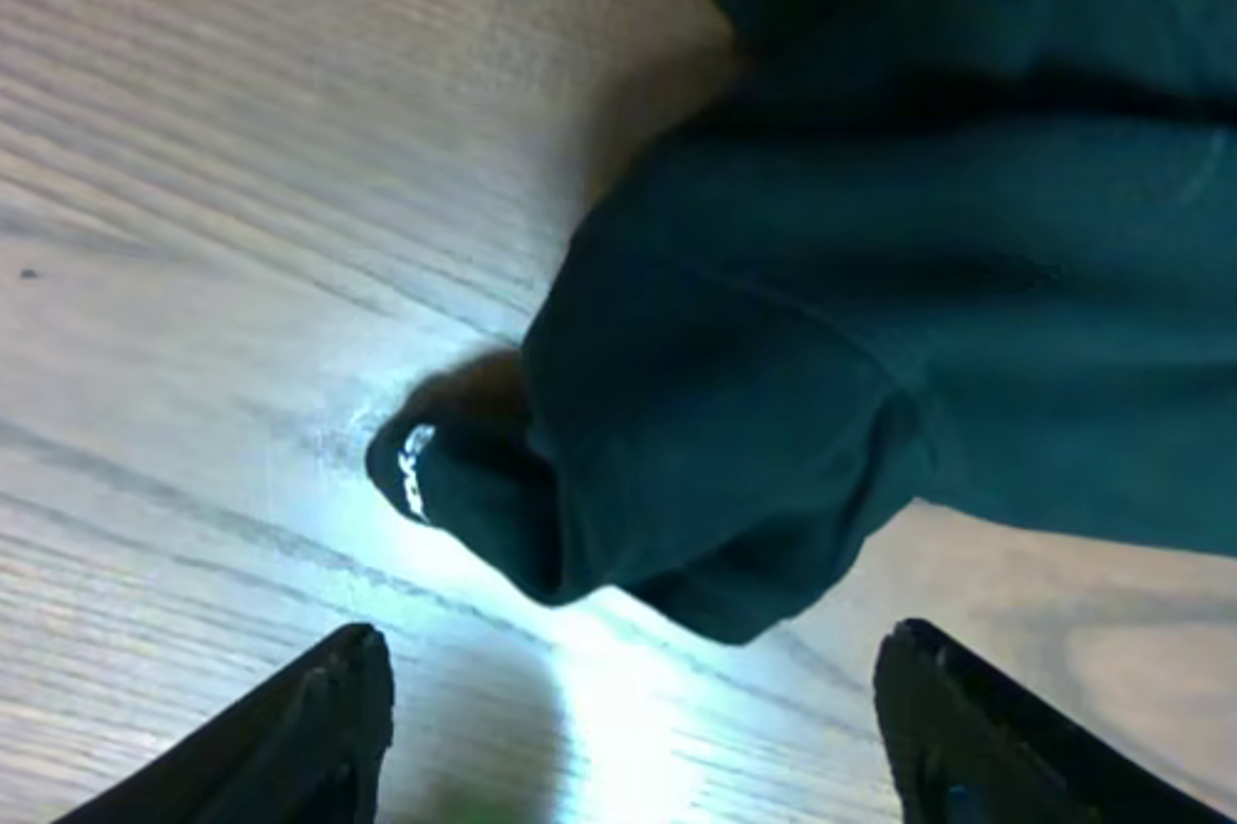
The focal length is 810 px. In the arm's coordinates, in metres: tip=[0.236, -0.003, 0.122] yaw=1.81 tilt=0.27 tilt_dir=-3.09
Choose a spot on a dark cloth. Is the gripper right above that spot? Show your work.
Dark cloth: at (1003, 278)
Going straight down, the gripper lands at: (611, 446)
Gap right in the picture ≈ 0.096 m
Gap up in the picture ≈ 0.039 m
Picture right, in the arm's axes = (cos(yaw), sin(yaw)) = (cos(1.81), sin(1.81)) = (-0.237, 0.972)
Picture up, in the arm's axes = (-sin(yaw), cos(yaw)) = (-0.972, -0.237)
Move = gap right × picture right + gap up × picture up = 0.096 × (-0.237, 0.972) + 0.039 × (-0.972, -0.237) = (-0.061, 0.084) m
Goal = tip + move = (0.236, -0.003) + (-0.061, 0.084) = (0.175, 0.081) m
Length of the move = √((-0.061)² + 0.084²) = 0.104 m
Lined up (within 0.02 m)? 0.104 ≥ 0.02, so no
